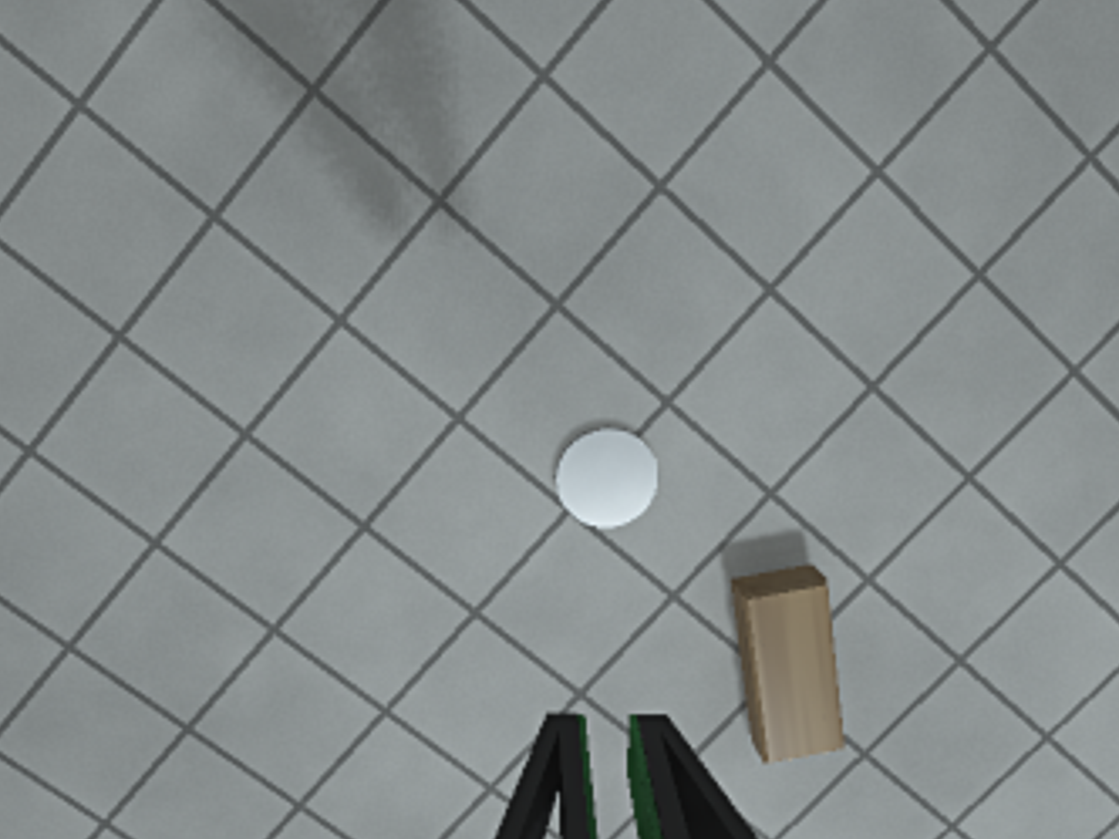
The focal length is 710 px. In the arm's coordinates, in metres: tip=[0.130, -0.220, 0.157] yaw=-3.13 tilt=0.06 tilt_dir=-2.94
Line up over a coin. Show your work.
Coin: pixel (605, 476)
Going straight down, the gripper lands at: (558, 540)
Offset right in the image: about 0.010 m
Offset up in the image: about 0.016 m
Image right, in the arm's axes = (cos(yaw), sin(yaw)) = (cos(-3.13), sin(-3.13)) = (-1.000, -0.012)
Image up, in the arm's axes = (-sin(yaw), cos(yaw)) = (0.012, -1.000)
Move = offset right * image right + offset up * image up = 0.010 * (-1.000, -0.012) + 0.016 * (0.012, -1.000) = (-0.010, -0.016) m
Target = tip + move = (0.130, -0.220) + (-0.010, -0.016) = (0.120, -0.236) m
Distance to move = sqrt((-0.010)^2 + (-0.016)^2) = 0.019 m
Lined up before moving (within 0.02 m)? 0.019 < 0.02, so yes
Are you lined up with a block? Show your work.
Block: pixel (790, 662)
Going straight down, the gripper lands at: (558, 540)
Offset right in the image: about 0.054 m
Offset up in the image: about -0.027 m
Image right, in the arm's axes = (cos(yaw), sin(yaw)) = (cos(-3.13), sin(-3.13)) = (-1.000, -0.012)
Image up, in the arm's axes = (-sin(yaw), cos(yaw)) = (0.012, -1.000)
Move = offset right * image right + offset up * image up = 0.054 * (-1.000, -0.012) + (-0.027) * (0.012, -1.000) = (-0.054, 0.026) m
Target = tip + move = (0.130, -0.220) + (-0.054, 0.026) = (0.076, -0.194) m
Distance to move = sqrt((-0.054)^2 + 0.026^2) = 0.060 m
Lined up (within 0.02 m)? 0.060 >= 0.02, so no
